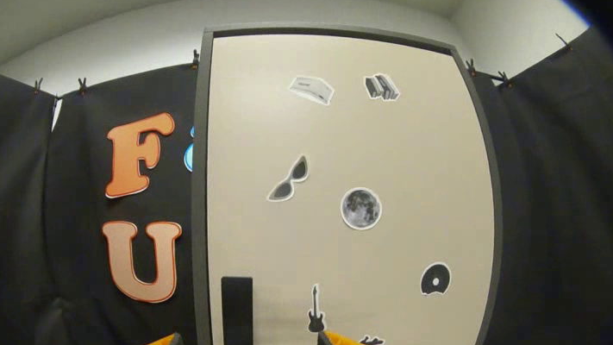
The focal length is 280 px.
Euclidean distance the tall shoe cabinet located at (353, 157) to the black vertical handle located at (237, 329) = 23.2 centimeters
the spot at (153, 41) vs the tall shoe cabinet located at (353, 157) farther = The spot at (153, 41)
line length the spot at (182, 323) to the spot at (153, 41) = 166.6 centimeters
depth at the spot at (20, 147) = 64.2 centimeters
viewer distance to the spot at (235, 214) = 26.3 centimeters
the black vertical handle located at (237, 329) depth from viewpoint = 22.9 centimeters
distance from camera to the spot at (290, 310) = 24.4 centimeters
